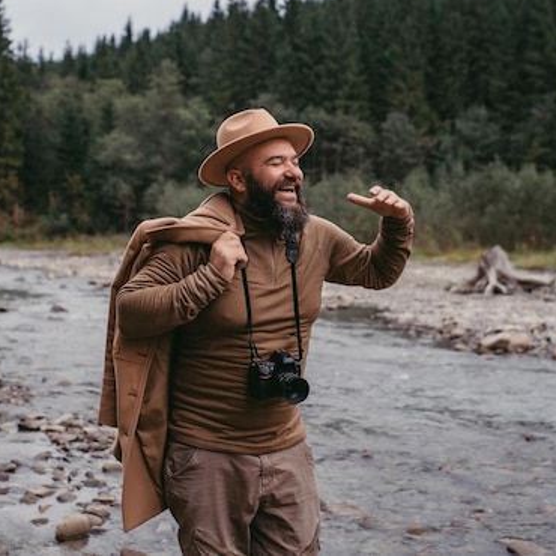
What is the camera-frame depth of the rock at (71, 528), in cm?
493.4
